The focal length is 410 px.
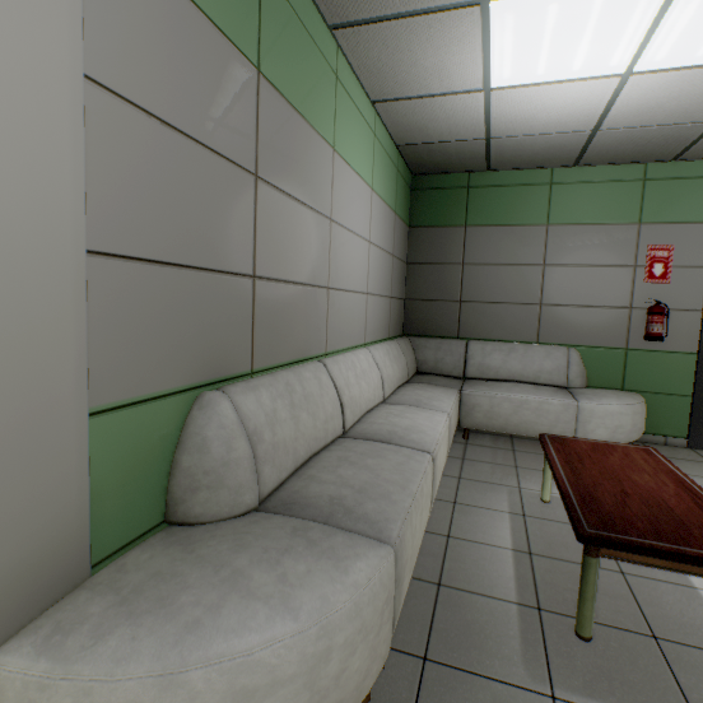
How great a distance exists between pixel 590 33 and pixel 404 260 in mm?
3142

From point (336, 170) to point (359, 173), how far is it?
0.55 m

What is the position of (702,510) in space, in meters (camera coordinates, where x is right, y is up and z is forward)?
(1.79, -0.81, 2.05)

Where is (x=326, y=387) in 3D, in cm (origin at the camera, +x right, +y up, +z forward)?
(-16, -23, 260)

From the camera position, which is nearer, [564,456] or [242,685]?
[242,685]

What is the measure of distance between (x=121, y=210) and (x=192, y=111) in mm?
562

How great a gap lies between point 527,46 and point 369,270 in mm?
2083

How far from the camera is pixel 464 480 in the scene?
141 inches

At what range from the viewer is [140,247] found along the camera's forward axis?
1417 mm

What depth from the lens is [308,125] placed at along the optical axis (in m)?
2.52

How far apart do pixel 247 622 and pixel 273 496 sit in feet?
2.38

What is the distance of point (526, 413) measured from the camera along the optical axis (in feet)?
14.6

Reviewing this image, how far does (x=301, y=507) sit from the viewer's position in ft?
5.74

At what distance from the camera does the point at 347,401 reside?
2.81 m

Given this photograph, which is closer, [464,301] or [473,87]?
[473,87]

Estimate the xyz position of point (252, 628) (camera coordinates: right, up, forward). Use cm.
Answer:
(-26, -74, 112)

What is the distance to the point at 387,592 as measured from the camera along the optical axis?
147cm

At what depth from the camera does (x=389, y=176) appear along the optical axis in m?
4.40

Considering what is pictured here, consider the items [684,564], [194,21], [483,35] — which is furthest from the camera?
[483,35]

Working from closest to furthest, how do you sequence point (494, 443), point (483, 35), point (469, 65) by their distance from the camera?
1. point (483, 35)
2. point (469, 65)
3. point (494, 443)

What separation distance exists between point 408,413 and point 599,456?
1.37 m

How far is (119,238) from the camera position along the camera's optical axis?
133 cm

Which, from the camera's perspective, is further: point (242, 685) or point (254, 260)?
point (254, 260)
